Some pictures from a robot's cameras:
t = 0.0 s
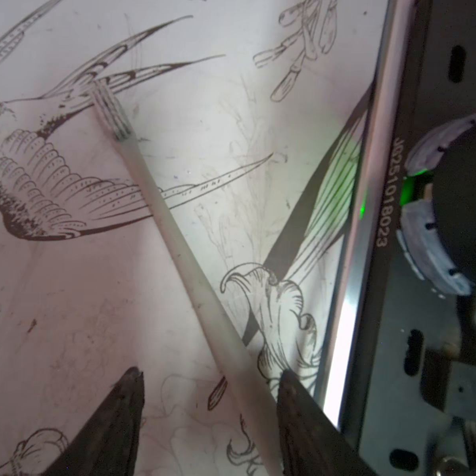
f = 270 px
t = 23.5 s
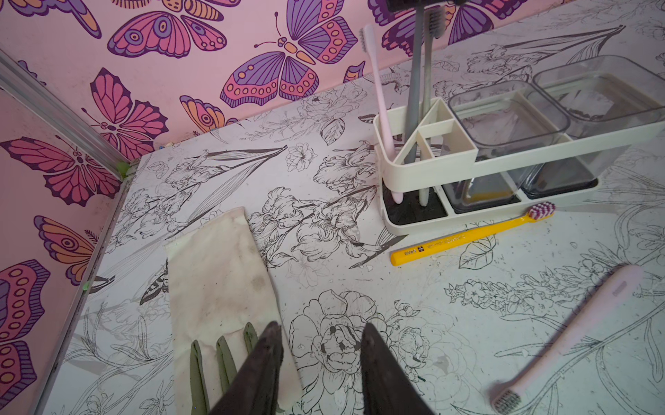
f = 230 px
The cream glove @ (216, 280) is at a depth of 11.6 inches.
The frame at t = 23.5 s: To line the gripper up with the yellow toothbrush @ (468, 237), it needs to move 6.5 inches to the right.
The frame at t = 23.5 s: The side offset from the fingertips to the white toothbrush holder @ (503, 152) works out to 6.2 inches to the right.
